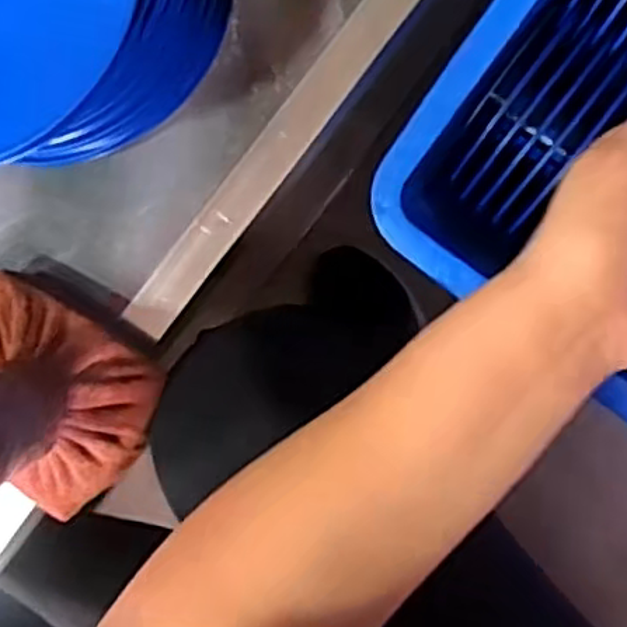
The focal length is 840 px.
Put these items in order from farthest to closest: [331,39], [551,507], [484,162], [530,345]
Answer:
[551,507]
[484,162]
[331,39]
[530,345]

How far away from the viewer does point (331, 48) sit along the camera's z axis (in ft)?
1.372

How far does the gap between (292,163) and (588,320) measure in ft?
0.575

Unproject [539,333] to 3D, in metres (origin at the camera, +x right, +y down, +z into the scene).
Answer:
(0.084, 0.006, 0.316)

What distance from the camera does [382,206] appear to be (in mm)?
482

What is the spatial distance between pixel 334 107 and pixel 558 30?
167 mm

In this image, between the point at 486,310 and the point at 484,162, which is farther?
the point at 484,162

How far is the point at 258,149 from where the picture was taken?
1.403 feet

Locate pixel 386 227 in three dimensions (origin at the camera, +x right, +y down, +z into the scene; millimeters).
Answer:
(43, -51, 487)

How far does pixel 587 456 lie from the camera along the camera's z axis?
82.1 cm

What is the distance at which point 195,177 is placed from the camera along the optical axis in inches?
17.10

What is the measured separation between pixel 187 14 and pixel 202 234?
116 mm

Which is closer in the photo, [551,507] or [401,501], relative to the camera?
[401,501]

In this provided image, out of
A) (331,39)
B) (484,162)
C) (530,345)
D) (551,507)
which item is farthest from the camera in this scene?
(551,507)

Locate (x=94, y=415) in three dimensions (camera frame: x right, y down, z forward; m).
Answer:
(-0.104, 0.047, 0.412)

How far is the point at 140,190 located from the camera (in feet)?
1.425

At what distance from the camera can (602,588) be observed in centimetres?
83.0

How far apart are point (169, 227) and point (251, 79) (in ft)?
0.294

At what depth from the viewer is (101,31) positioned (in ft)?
1.079

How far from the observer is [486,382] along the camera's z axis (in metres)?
0.318

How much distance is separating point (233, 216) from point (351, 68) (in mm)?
97

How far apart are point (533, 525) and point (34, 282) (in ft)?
1.814

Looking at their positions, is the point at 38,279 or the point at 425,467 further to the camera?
the point at 38,279
